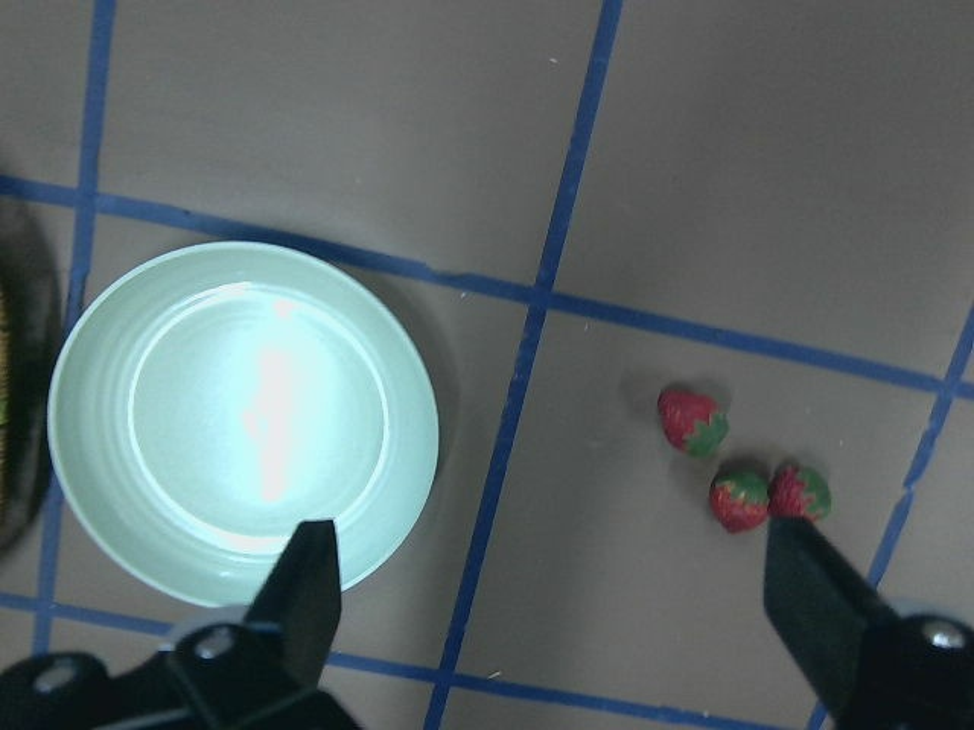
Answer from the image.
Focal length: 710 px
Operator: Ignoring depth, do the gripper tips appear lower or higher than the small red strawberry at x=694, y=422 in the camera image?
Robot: lower
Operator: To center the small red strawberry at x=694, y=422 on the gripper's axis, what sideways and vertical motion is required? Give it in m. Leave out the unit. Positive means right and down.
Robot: (0.09, 0.04)
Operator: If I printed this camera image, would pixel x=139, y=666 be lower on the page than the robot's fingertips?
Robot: yes
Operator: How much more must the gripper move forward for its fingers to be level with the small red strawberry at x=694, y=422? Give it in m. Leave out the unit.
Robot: 0.21
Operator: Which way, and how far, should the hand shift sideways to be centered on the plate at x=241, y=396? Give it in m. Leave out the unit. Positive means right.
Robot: -0.15
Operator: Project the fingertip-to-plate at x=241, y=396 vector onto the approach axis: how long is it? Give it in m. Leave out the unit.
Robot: 0.22
